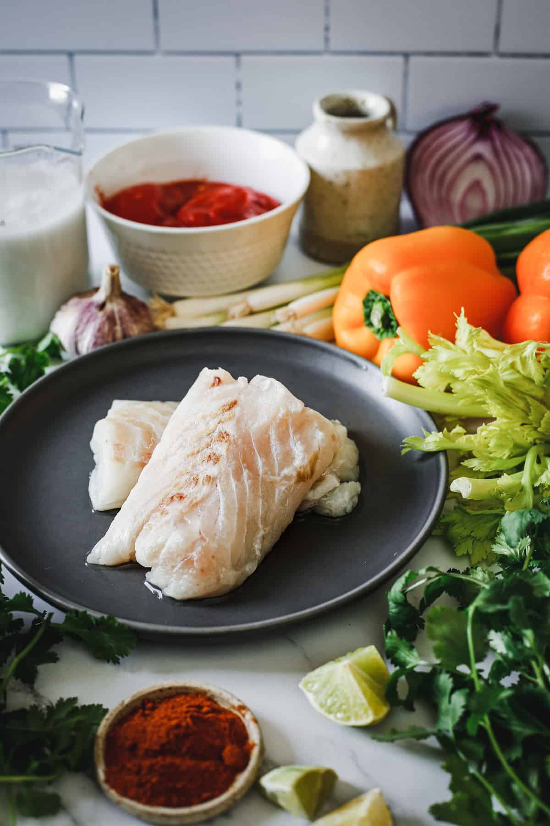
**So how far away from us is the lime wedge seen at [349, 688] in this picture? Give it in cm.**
Around 64.7cm

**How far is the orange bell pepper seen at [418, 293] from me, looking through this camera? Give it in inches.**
Around 32.2in

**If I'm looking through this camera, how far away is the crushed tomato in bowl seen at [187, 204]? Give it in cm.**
Around 91.7cm

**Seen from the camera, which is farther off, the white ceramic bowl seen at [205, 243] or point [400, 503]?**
The white ceramic bowl seen at [205, 243]

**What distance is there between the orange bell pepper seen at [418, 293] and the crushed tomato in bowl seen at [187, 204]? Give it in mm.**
Around 201mm

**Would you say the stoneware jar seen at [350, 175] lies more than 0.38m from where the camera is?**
Yes

